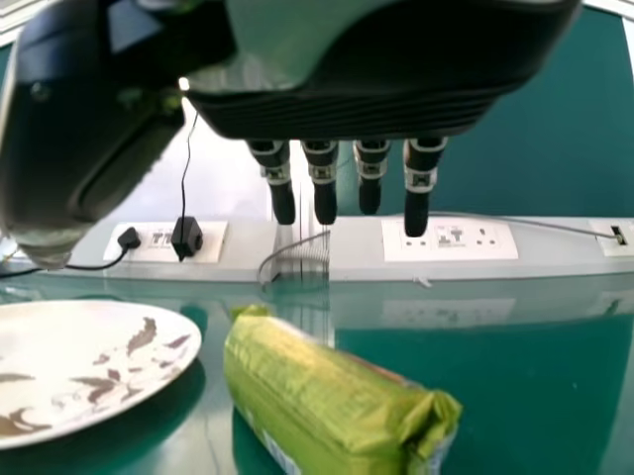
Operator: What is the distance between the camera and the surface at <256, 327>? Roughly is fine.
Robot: 17 centimeters
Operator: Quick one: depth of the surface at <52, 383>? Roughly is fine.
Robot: 18 centimeters
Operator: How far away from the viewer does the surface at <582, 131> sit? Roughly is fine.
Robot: 60 centimeters
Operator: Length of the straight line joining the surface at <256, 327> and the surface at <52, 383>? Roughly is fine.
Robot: 15 centimeters
